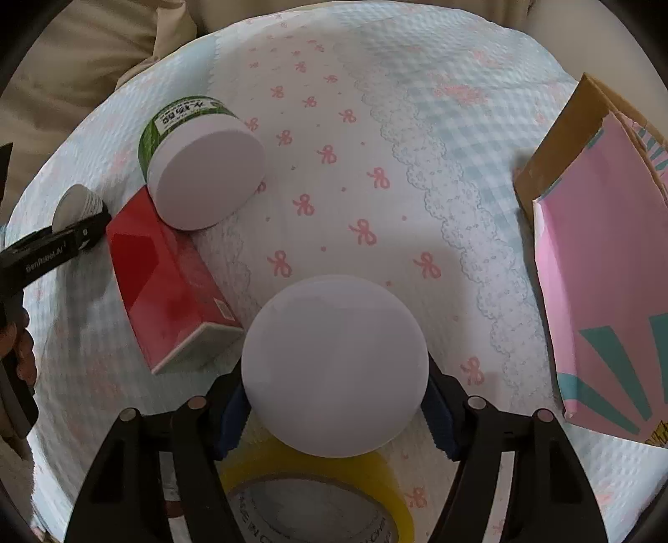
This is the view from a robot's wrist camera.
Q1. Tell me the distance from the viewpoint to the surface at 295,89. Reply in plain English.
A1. The distance from the camera to the surface at 295,89 is 172 millimetres.

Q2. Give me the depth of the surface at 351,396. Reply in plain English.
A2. The camera sees the surface at 351,396 at a depth of 82 millimetres.

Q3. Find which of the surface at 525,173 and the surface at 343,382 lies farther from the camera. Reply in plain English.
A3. Of the surface at 525,173 and the surface at 343,382, the more distant from the viewpoint is the surface at 525,173.

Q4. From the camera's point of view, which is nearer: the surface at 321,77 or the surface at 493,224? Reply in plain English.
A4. Between the surface at 321,77 and the surface at 493,224, the one more in the foreground is the surface at 493,224.

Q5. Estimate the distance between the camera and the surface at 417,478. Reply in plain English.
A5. The surface at 417,478 lies at roughly 102 millimetres from the camera.

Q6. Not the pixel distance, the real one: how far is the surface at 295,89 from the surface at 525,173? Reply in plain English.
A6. The actual distance between the surface at 295,89 and the surface at 525,173 is close to 191 millimetres.

